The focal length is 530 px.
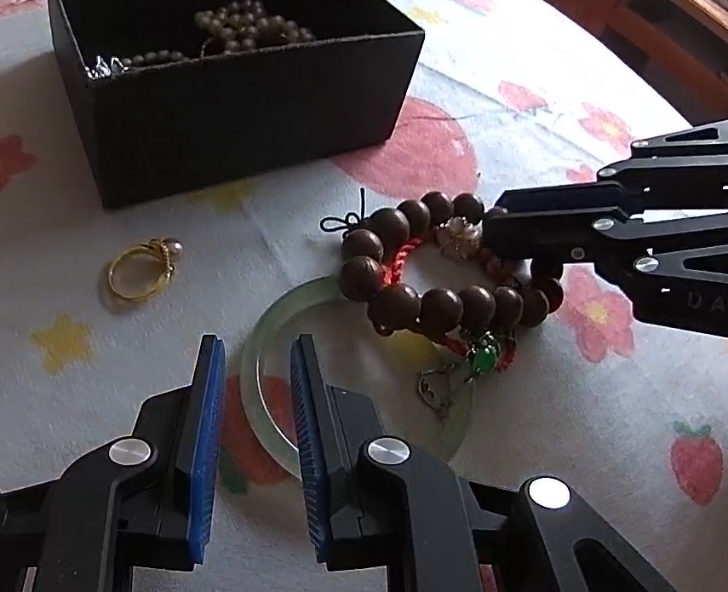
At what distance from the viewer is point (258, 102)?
163 millimetres

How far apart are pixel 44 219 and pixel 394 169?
0.14 meters

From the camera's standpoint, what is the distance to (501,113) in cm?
26.7

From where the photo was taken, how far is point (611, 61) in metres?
0.37

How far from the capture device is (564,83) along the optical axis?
31.5 centimetres

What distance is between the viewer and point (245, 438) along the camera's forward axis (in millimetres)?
139

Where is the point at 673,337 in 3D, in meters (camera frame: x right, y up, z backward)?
(0.141, -0.023, -0.208)

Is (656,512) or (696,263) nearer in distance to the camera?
(696,263)

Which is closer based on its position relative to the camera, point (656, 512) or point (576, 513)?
point (576, 513)

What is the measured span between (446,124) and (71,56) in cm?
17.4

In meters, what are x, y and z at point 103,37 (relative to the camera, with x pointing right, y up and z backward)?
(-0.124, 0.125, -0.209)

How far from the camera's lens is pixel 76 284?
0.15 meters

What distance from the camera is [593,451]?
166mm

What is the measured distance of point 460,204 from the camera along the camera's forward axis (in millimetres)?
200

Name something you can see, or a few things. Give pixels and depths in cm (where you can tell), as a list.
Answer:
- bead necklace (252, 34)
- pale green jade bangle (286, 392)
- brown wooden bead bracelet (439, 273)
- black box (235, 85): 15.2 cm
- gold ring (137, 273)

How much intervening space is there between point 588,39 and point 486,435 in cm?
37.5

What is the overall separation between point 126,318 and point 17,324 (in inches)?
1.39

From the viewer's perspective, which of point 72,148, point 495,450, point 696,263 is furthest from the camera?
point 72,148
